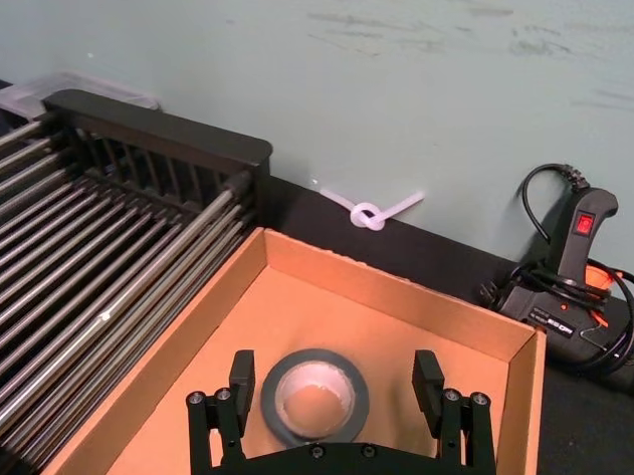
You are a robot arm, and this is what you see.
the spot at pixel (x=264, y=150) distance from lens: 0.28 m
straight-line distance the spot at pixel (x=382, y=295) to the shallow brown cardboard tray at pixel (x=419, y=304): 0.03 m
the spot at pixel (x=124, y=159) distance to camera: 0.36 m
the small dark grey-silver tape roll at pixel (x=313, y=395) distance from the spot at pixel (x=576, y=154): 0.23 m
